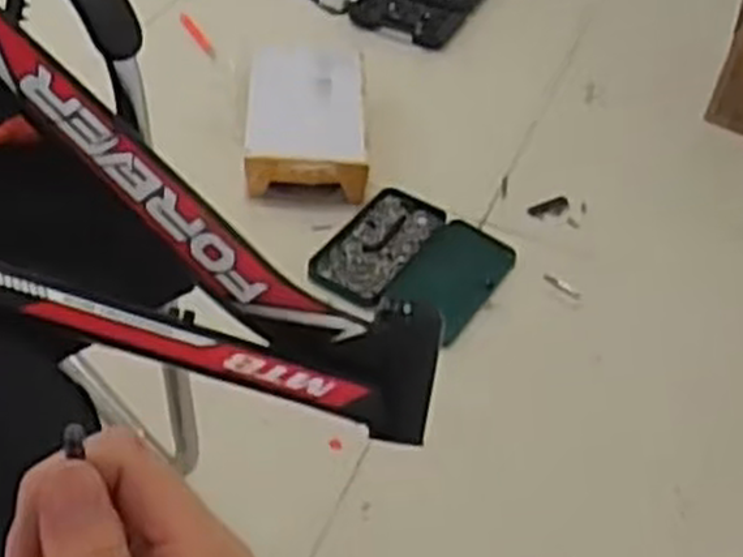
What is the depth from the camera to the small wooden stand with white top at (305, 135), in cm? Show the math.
Opposite edges: (305, 47), (305, 186)
Real size parallel to the image plane ≈ 24.1 cm
Size in pixels = 186 − 47 = 139 px
Focal length ≈ 1010 px
Distance = focal length × real size / size in pixels = 1010 × 24.1 / 139 = 175.1 cm
